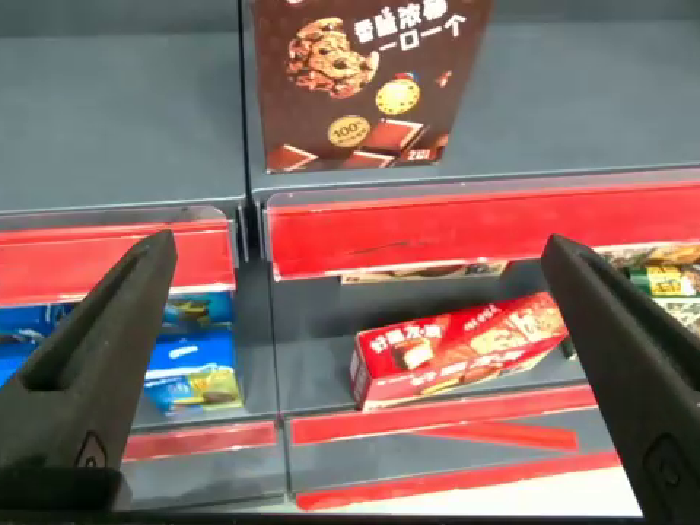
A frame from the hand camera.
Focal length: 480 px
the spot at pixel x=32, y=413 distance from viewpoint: 0.069 metres
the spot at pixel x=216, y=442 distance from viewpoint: 0.569 metres
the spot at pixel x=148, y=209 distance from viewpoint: 0.228 metres
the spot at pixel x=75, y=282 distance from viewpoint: 0.233 metres
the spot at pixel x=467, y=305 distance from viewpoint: 0.673 metres
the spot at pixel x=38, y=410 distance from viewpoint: 0.070 metres
